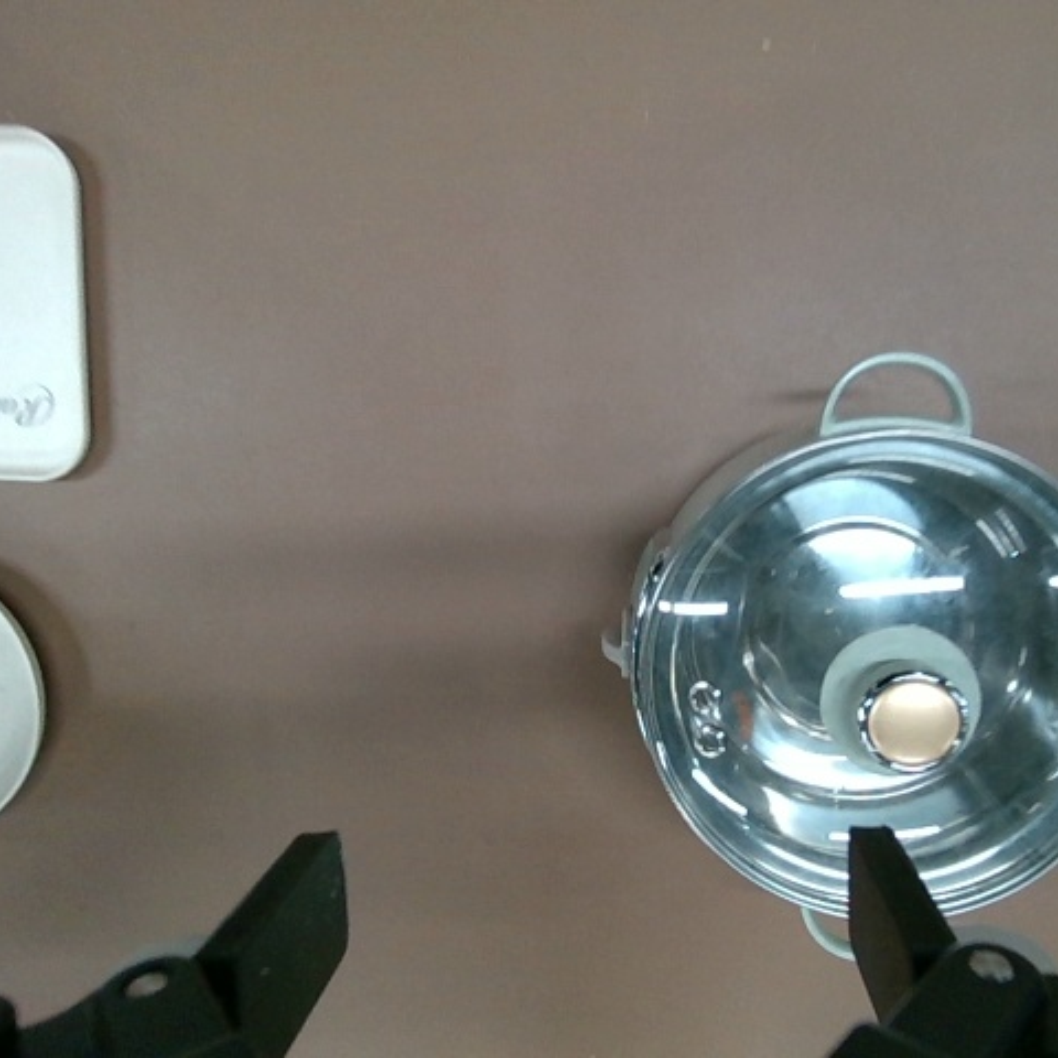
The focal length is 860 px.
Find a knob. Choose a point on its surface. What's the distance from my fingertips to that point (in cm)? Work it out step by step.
Where the fingertips would meet: pixel (597, 843), depth ≈ 16.4 cm
Knob: pixel (915, 719), depth ≈ 35.7 cm
Forward = object depth - fingertip depth = 35.7 - 16.4 = 19.3 cm
Right of the fingertips ≈ 12.1 cm
Down from the fingertips ≈ 1.9 cm
Distance = √(forward² + right² + down²) = √(19.3² + 12.1² + 1.9²) = 22.9 cm
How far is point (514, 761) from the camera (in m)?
0.563
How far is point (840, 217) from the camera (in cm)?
50.8
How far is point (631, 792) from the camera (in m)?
0.560
